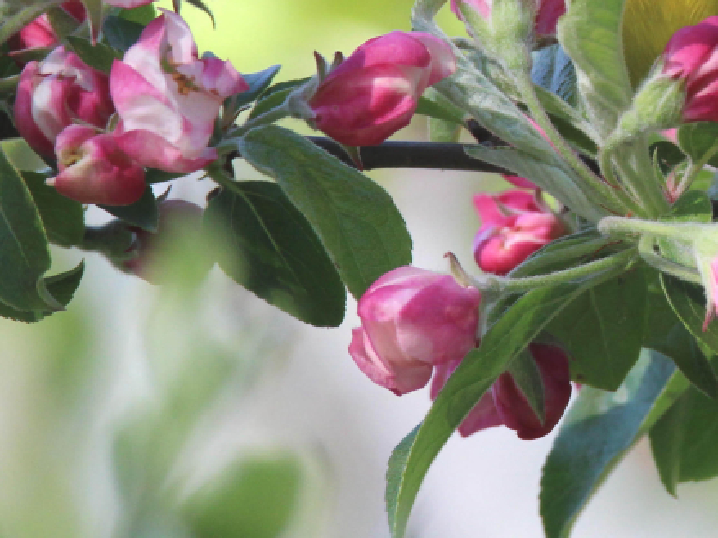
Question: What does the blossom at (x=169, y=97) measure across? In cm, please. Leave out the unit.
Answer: 1.4

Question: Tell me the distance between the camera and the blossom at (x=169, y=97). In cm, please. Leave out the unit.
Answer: 21.4

